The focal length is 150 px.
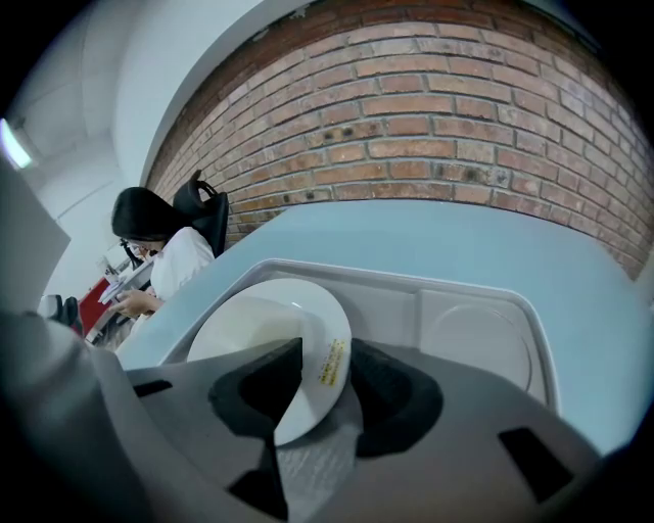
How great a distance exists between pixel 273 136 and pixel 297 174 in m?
0.167

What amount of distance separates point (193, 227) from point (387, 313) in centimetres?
67.1

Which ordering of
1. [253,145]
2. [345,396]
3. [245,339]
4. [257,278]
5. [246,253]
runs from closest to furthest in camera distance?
[345,396]
[245,339]
[257,278]
[246,253]
[253,145]

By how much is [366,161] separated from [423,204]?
203 mm

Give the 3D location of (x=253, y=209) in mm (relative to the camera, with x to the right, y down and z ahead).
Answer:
(-355, -256, 679)

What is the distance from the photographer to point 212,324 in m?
0.131

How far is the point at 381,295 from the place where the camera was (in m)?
0.149

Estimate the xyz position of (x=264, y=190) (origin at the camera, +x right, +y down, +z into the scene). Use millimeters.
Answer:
(-269, -307, 590)

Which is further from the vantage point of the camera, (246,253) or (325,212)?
(325,212)

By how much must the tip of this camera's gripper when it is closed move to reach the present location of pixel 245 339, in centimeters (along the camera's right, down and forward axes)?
(-6.9, 1.8, 1.8)

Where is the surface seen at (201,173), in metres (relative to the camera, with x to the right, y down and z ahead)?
(-0.725, -0.519, 0.668)

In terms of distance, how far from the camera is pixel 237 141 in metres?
0.487

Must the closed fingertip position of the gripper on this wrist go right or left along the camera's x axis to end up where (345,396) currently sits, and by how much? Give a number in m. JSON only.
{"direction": "right", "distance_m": 0.020}

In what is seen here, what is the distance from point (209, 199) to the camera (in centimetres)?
44.0

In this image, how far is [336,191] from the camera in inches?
19.10

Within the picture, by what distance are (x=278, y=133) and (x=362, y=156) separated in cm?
30.3

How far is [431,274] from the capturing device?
17.6 centimetres

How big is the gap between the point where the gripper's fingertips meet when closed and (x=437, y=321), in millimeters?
100

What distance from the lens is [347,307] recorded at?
0.147m

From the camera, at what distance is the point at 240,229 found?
2.653ft

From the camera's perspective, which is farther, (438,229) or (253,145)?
(253,145)

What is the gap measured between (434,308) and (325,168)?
491 millimetres

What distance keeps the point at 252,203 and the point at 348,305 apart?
2.328ft

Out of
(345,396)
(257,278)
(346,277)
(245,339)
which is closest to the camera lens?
(345,396)

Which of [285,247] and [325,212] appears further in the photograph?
[325,212]

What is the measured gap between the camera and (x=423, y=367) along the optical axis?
0.087 m
